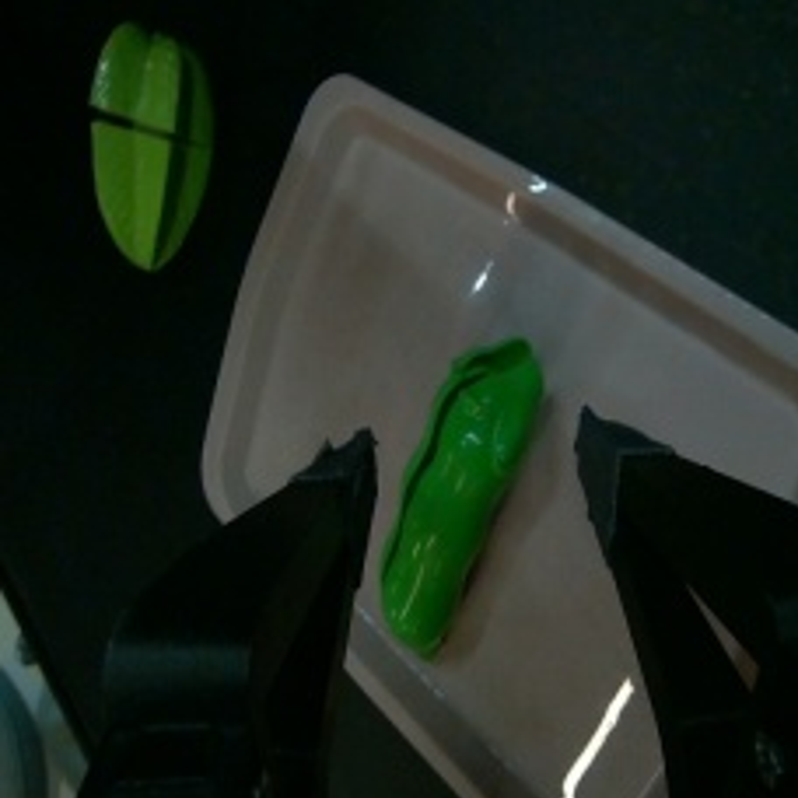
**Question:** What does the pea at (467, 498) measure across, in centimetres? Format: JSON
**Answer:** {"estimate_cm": 3.2}

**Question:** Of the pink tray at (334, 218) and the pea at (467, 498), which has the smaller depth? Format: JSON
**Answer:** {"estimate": "pea"}

